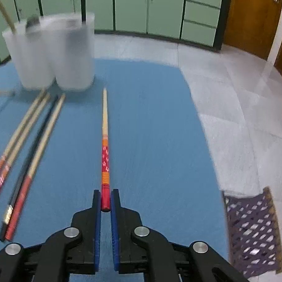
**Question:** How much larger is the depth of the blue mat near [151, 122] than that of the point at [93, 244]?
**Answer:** approx. 19.7 cm

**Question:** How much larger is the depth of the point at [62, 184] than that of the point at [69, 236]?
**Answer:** approx. 12.0 cm

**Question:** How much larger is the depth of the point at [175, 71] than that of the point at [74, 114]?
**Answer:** approx. 11.4 cm

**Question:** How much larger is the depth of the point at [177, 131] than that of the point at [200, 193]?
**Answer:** approx. 5.8 cm

